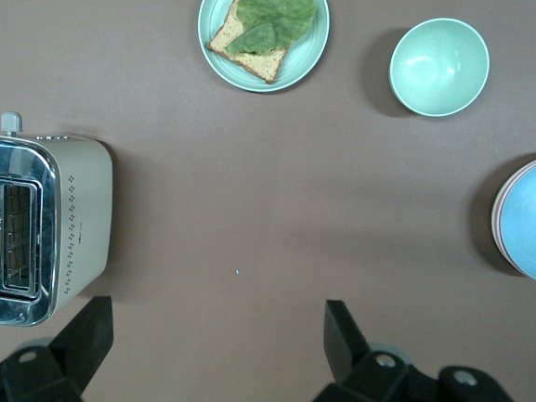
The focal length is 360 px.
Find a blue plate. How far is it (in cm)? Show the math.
Position in the image: (304, 54)
Opposite edges: (198, 24), (329, 24)
Apparent size = 329 - 198 = 131 px
Real size: about 19.8 cm
Distance from the camera = focal length * real size / apparent size = 360 * 19.8 / 131 = 54.4 cm
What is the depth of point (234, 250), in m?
0.616
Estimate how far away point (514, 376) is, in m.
0.603
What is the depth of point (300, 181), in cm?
59.0
